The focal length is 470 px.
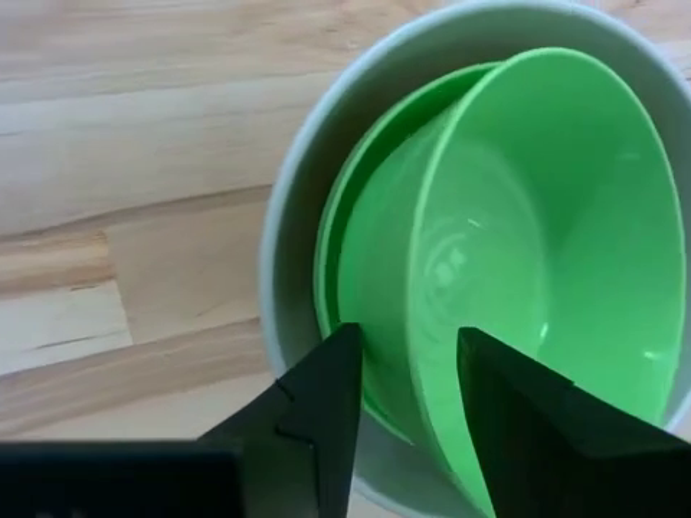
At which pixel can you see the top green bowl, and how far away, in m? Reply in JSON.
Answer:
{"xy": [536, 246], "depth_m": 0.160}

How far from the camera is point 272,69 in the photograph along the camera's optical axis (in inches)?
6.96

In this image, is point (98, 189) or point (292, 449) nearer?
point (292, 449)

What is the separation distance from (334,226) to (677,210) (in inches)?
4.09

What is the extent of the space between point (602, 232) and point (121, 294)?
0.556 feet

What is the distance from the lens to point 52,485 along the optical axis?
37mm

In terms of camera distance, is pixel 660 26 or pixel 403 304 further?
pixel 660 26

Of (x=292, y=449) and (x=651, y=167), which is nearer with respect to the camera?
(x=292, y=449)

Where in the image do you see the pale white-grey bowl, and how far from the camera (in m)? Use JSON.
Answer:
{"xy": [281, 216], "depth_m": 0.114}

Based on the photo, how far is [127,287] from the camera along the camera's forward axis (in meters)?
0.174

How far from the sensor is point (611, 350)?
0.479 feet

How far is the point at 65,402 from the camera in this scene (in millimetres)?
173

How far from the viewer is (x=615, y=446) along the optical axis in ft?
0.179

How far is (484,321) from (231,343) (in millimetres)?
97

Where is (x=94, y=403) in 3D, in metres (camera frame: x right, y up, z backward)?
(-0.093, -0.054, -0.176)

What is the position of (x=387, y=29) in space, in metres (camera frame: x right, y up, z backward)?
(0.017, 0.091, -0.185)

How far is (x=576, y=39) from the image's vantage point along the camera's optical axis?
0.426 ft

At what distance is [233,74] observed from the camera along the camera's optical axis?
17.4cm

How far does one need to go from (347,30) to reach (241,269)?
10.2 cm
